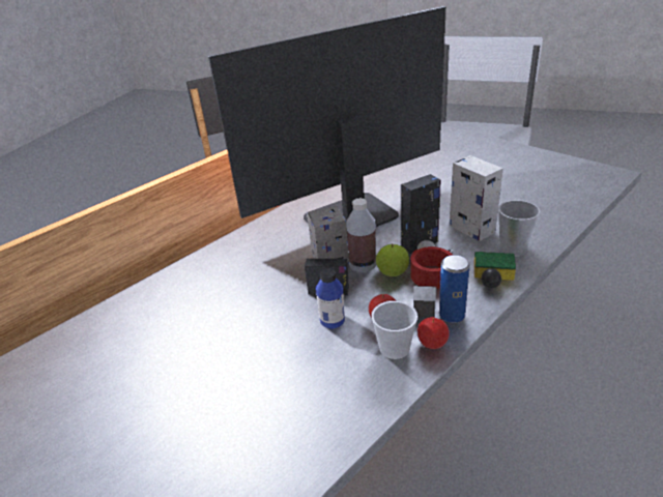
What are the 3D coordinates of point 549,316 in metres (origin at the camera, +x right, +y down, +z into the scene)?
(0.845, 0.263, 2.053)

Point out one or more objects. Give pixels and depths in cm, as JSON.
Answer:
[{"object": "cup", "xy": [394, 320], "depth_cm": 101.9}, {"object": "monitor", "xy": [330, 110], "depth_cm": 124.1}, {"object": "block", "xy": [425, 301], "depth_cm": 105.9}, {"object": "bottle", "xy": [362, 238], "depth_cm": 117.1}]

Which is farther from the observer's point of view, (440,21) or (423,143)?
(423,143)

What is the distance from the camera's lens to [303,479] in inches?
31.62

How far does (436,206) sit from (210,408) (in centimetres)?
66.9

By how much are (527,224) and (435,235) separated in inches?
8.50

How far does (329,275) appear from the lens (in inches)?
40.14

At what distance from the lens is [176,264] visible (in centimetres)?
130.7

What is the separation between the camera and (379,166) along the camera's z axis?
54.95 inches

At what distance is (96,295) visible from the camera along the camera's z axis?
4.082 ft

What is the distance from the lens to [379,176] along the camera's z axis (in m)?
1.618

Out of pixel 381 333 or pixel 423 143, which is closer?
pixel 381 333

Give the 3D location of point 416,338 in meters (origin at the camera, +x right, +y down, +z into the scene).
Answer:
(0.167, 0.175, 1.034)

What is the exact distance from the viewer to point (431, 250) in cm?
119.9

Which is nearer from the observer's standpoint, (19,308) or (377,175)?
(19,308)

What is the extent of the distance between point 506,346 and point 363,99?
1129mm

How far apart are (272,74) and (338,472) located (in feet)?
2.601

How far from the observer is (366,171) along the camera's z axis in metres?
1.380
